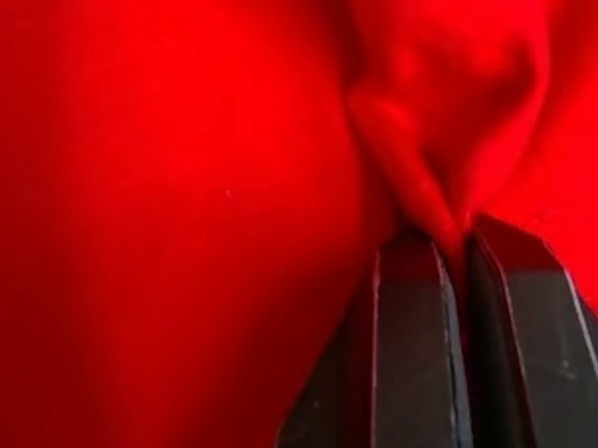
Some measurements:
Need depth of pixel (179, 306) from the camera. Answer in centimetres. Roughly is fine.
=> Roughly 9 cm.
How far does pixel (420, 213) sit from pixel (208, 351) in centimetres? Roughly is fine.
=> Roughly 3 cm.
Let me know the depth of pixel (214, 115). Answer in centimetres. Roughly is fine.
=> Roughly 10 cm.
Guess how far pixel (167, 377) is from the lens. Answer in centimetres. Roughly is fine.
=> Roughly 9 cm.
